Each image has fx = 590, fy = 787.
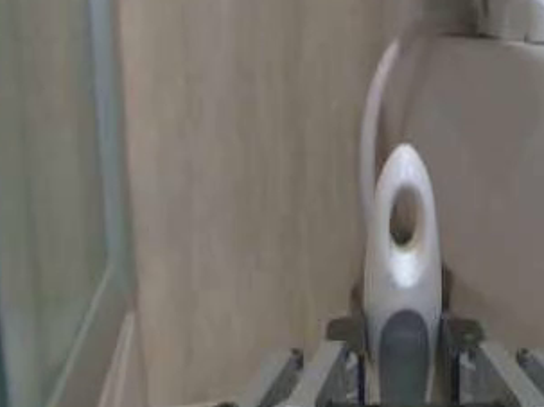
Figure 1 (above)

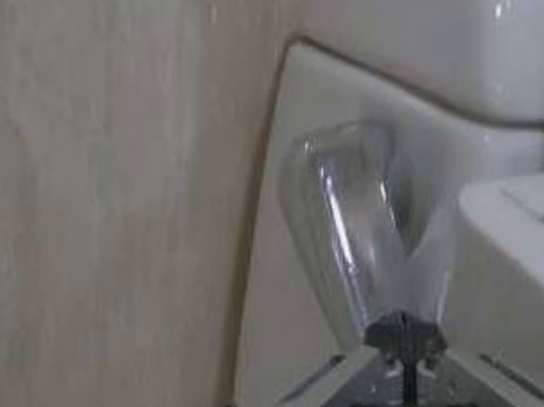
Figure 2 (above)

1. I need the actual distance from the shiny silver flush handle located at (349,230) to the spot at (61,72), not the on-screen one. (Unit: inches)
6.9 inches.
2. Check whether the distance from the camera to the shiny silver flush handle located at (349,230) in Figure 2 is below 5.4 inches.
No.
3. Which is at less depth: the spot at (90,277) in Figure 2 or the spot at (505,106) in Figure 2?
The spot at (505,106) in Figure 2.
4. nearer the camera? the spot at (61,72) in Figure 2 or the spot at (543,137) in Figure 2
The spot at (543,137) in Figure 2.
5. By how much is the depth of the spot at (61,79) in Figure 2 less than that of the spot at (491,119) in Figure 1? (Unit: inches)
6.8 inches.
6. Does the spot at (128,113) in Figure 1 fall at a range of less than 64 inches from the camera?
Yes.
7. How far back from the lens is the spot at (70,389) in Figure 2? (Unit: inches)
13.9 inches.
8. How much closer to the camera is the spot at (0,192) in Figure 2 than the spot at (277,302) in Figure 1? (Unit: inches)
22.4 inches.
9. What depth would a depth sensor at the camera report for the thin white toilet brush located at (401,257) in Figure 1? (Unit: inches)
7.2 inches.
